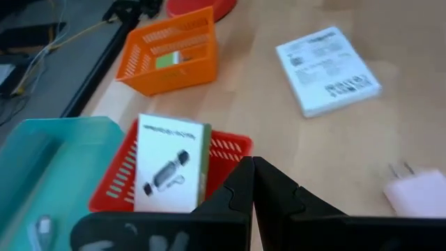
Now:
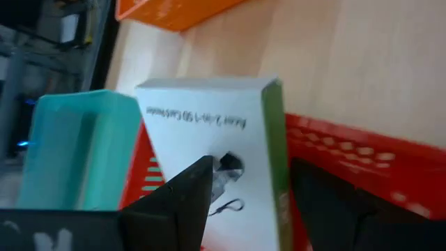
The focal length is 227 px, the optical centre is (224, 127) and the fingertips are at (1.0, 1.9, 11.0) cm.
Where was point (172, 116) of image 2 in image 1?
[159, 131]
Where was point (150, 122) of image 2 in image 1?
[143, 133]
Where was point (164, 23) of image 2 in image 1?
[141, 89]
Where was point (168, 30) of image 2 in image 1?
[141, 93]
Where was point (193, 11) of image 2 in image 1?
[161, 85]
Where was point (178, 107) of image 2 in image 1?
[163, 127]
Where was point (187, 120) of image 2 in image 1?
[168, 133]
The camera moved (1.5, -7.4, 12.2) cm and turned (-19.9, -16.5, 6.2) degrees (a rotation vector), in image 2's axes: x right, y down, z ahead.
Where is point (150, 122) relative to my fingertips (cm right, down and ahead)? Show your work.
In image 1: (143, 133)
Lens distortion: small
Without the rotation = (143, 133) rotated by (19.9, 16.5, -6.2) degrees = (207, 59)
Disparity in y = 59 - 122 = -63 px
Pixels from centre = 59 - 127 = -68 px
Depth = (focal length * move down - pixels from centre * move ahead) / disparity = (227 * (-7.4) - (-68) * 12.2) / (-63) = (-1679.8 - (-829.6)) / (-63) = -850.2 / (-63) = 13.5 cm
Right of the camera = (x - centre x) * depth / focal length = (150 - 224) * 13.5 / 227 = -4.4 cm
Down from the camera = (y - centre y) * depth / focal length = (122 - 127) * 13.5 / 227 = -0.3 cm
Offset = (right, down, depth) - fingertips = (-4.4, -0.3, 13.5) - (1.0, 1.9, 11.0) = (-5.4, -2.2, 2.5) cm
Would closing now pinch that exact spot? no
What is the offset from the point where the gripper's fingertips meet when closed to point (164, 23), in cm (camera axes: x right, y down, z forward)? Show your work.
In image 1: (141, 89)
Lens distortion: small
Without the rotation = (141, 89) rotated by (19.9, 16.5, -6.2) degrees = (197, 11)
Disparity in x = 197 - 164 = 33 px
Pixels from centre = 197 - 224 = -27 px
Depth = (focal length * move right - pixels from centre * move ahead) / disparity = (227 * 1.5 - (-27) * 12.2) / 33 = (340.5 - (-329.4)) / 33 = 669.9 / 33 = 20.3 cm
Right of the camera = (x - centre x) * depth / focal length = (164 - 224) * 20.3 / 227 = -5.4 cm
Down from the camera = (y - centre y) * depth / focal length = (23 - 127) * 20.3 / 227 = -9.3 cm
Offset = (right, down, depth) - fingertips = (-5.4, -9.3, 20.3) - (1.0, 1.9, 11.0) = (-6.4, -11.2, 9.3) cm
Would closing now pinch that exact spot? no
